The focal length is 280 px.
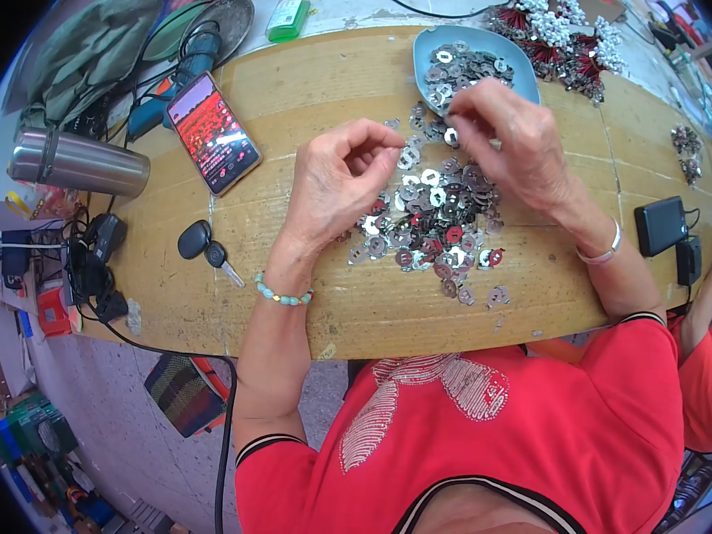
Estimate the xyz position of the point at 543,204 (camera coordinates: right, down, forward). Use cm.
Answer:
(14.6, -5.1, 17.5)

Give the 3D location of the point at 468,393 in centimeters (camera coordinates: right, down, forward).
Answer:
(10.3, 11.8, 22.0)

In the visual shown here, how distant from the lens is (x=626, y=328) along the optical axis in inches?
6.77

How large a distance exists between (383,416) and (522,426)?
130 millimetres

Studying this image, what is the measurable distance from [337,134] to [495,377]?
0.246 m

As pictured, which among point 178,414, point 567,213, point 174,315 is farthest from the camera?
point 178,414

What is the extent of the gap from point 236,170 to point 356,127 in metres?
0.156

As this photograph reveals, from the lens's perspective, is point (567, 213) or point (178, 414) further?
point (178, 414)

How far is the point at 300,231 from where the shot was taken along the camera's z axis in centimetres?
20.1

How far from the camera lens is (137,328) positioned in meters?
0.325

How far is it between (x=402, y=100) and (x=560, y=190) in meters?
0.189

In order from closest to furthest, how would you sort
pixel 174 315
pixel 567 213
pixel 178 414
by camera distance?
pixel 567 213 → pixel 174 315 → pixel 178 414

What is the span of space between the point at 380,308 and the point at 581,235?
20.9 centimetres

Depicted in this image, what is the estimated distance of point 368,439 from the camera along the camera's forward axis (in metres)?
0.206

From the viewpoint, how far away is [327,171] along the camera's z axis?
0.190m

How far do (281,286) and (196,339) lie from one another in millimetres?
196

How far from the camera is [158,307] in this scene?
0.316 meters

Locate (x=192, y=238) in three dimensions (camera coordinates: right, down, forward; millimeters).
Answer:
(-201, -37, 292)

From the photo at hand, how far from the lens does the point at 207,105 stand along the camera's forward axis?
248 millimetres

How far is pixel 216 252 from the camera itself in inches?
11.26

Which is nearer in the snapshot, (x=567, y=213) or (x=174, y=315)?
(x=567, y=213)

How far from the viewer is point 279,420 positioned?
267 millimetres
